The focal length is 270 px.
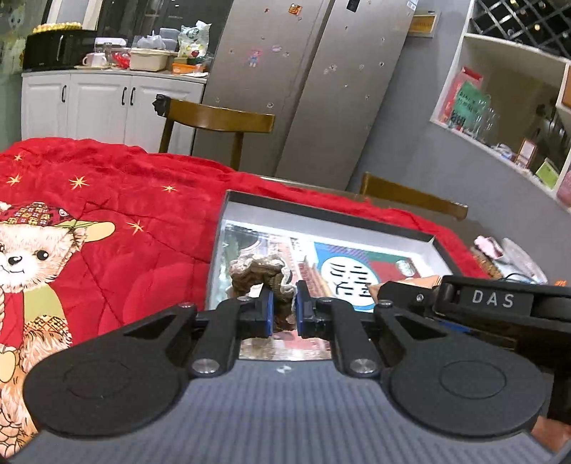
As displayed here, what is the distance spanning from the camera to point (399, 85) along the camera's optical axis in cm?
129.9

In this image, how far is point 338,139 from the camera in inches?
55.89

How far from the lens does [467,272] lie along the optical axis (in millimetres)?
398

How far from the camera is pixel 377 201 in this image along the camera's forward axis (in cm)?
57.6

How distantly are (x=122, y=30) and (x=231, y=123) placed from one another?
153.0 centimetres

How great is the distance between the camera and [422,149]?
116.9 cm

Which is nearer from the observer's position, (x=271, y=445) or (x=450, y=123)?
(x=271, y=445)

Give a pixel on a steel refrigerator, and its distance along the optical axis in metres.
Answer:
(307, 82), 1.194 metres

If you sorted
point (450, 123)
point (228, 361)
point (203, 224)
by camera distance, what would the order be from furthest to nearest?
1. point (450, 123)
2. point (203, 224)
3. point (228, 361)

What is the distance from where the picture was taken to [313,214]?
0.334 m

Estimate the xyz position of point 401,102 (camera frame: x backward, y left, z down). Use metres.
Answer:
(-1.292, -0.650, -0.687)

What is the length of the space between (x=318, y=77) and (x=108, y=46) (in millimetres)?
1443

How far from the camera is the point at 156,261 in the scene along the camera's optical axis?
0.770ft

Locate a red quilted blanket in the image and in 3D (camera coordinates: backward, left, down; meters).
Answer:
(150, 200), at (-0.304, 0.169, -0.030)

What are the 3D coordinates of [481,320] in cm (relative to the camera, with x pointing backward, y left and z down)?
(-8.7, -8.5, 4.2)

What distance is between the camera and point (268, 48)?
3.440 feet

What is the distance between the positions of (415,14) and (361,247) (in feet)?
5.453

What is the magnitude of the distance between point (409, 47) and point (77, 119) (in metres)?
2.091
